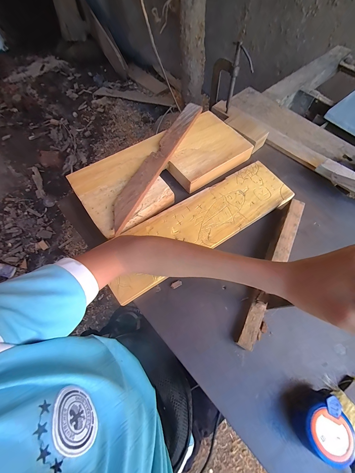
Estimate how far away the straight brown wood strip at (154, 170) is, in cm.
43.7
